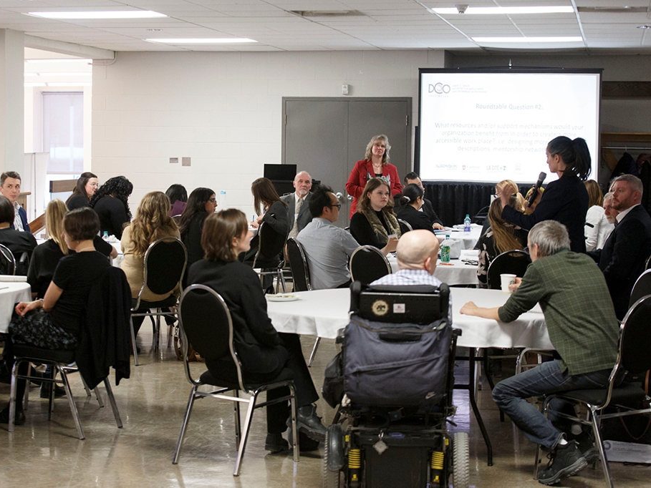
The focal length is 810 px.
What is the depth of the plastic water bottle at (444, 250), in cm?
554.7
